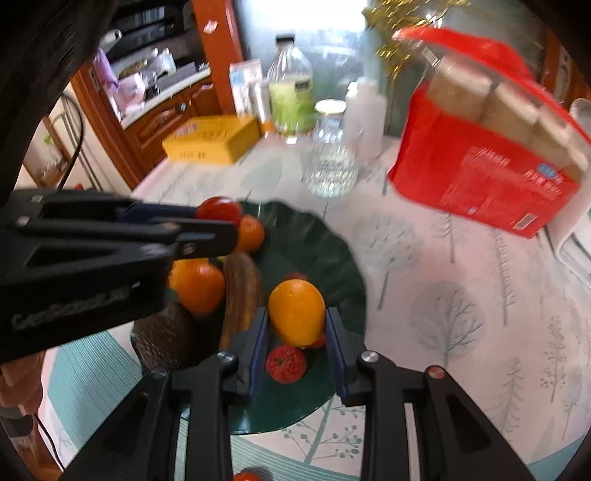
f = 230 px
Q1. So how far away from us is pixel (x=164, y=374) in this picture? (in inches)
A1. 2.5

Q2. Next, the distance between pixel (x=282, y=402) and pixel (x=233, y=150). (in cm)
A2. 35.7

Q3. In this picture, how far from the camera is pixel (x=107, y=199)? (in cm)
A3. 8.9

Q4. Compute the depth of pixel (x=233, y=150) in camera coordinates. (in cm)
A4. 33.6

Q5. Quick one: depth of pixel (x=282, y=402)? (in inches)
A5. 6.1

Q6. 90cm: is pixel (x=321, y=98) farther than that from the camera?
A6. nope

